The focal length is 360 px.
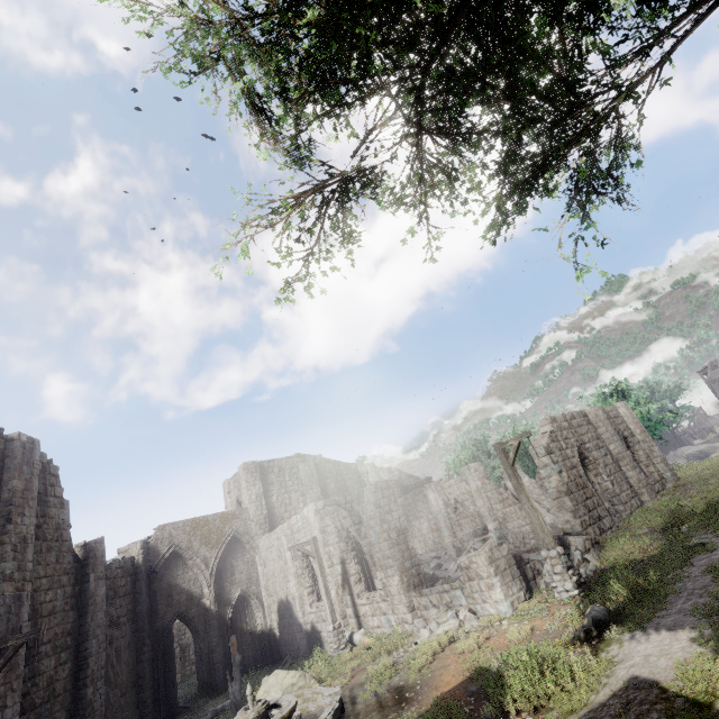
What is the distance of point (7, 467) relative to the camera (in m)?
14.3

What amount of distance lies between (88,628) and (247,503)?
12311 millimetres

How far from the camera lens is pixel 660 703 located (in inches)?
197

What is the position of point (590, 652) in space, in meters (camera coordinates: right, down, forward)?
(4.67, 5.91, 7.27)

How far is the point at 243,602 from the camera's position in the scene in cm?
2447

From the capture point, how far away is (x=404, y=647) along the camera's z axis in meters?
12.0

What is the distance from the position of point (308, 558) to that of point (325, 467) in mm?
11768

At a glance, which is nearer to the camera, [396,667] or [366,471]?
[396,667]

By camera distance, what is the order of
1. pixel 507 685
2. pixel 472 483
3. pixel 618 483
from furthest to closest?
1. pixel 472 483
2. pixel 618 483
3. pixel 507 685

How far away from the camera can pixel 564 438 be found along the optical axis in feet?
62.2

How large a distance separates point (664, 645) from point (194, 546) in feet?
83.4

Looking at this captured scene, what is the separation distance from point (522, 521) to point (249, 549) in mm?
19797

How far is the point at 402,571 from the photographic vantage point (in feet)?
48.9

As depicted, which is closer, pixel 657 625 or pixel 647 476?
pixel 657 625

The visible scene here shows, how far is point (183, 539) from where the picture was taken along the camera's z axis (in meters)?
24.0

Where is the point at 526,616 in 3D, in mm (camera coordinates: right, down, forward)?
(4713, 7252, 10156)

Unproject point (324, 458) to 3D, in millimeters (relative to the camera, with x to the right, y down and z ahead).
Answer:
(-3331, 9360, 33844)

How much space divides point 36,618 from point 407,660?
47.6ft

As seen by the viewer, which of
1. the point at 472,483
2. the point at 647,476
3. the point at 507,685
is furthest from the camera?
the point at 472,483

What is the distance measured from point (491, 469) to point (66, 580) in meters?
35.3

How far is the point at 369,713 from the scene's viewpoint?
8234 mm

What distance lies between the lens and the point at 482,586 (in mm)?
11602

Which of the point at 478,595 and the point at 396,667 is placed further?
the point at 478,595
